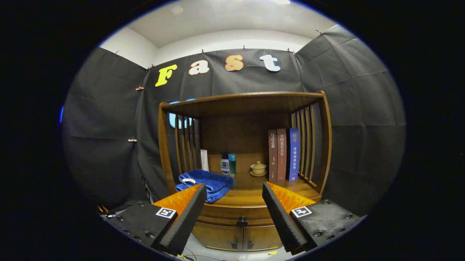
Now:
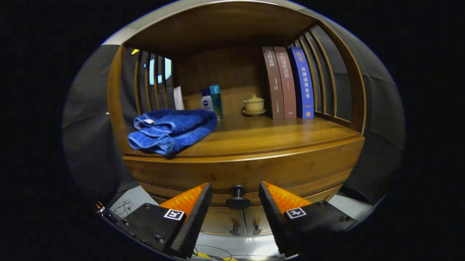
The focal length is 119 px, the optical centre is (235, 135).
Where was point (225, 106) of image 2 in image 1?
[238, 166]
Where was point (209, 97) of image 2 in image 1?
[227, 160]
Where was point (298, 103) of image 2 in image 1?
[287, 172]
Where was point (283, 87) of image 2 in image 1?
[278, 162]
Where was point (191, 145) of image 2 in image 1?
[220, 198]
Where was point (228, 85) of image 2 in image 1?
[241, 150]
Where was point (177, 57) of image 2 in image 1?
[203, 118]
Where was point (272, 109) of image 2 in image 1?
[269, 175]
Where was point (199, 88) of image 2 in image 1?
[220, 150]
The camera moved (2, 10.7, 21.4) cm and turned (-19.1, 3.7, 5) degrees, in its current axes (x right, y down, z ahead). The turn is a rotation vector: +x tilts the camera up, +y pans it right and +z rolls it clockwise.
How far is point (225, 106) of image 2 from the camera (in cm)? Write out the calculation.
In image 1: (238, 166)
Lens distortion: too large to triangulate
Depth: about 48.5 cm
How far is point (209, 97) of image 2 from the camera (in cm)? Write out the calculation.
In image 1: (227, 160)
Lens distortion: too large to triangulate
Depth: about 41.9 cm
